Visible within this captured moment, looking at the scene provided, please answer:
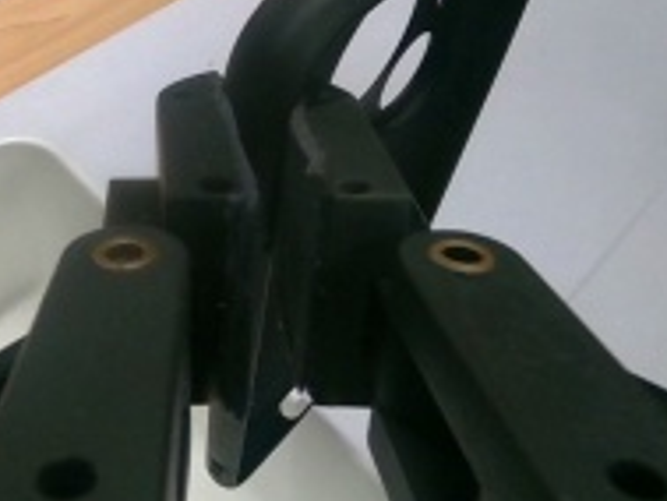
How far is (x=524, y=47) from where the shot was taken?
0.532 metres

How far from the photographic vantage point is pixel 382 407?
92 millimetres

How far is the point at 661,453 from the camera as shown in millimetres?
61

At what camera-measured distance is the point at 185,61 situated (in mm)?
461

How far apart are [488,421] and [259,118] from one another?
0.057 m

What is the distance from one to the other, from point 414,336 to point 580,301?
0.362m

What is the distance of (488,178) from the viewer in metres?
0.456

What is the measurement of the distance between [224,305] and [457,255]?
2.7 cm

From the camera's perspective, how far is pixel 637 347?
1.351ft

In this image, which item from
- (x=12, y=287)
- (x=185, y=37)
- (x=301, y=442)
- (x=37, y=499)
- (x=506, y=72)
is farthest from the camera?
(x=506, y=72)

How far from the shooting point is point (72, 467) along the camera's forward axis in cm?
5.4

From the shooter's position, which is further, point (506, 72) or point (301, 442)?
point (506, 72)

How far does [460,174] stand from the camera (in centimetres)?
45.3

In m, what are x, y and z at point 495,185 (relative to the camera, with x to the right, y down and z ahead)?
(0.089, -0.037, 0.454)

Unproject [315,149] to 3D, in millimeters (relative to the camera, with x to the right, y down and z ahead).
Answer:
(-2, -12, 95)

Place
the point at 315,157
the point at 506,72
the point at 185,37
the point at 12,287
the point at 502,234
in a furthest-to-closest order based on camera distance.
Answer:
the point at 506,72 > the point at 185,37 > the point at 502,234 > the point at 12,287 > the point at 315,157

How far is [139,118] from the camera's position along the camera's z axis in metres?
0.428

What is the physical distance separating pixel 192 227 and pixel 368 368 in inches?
1.08

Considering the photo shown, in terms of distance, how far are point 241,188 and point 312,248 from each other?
0.035ft

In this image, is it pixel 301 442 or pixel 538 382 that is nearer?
pixel 538 382

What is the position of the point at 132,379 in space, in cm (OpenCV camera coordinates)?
(-1.6, 1.1, 6.1)

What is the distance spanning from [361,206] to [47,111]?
37.7 cm

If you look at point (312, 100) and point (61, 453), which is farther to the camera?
point (312, 100)
